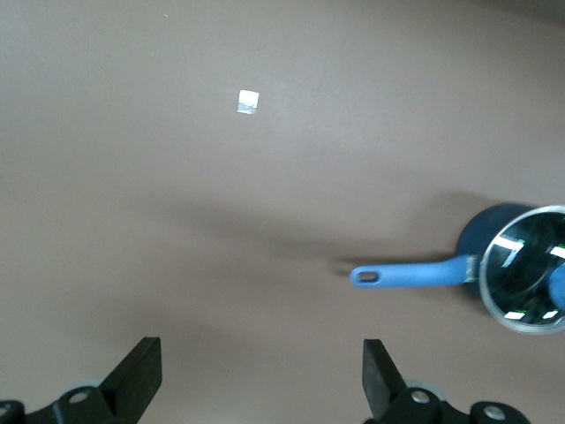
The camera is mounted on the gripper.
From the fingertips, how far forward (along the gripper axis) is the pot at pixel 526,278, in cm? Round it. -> 28cm
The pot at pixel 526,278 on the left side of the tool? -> No
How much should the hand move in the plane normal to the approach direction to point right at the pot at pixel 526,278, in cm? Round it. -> 33cm to the right, 5cm down
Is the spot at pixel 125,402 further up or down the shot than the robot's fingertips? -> Down
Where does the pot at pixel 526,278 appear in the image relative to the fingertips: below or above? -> Above
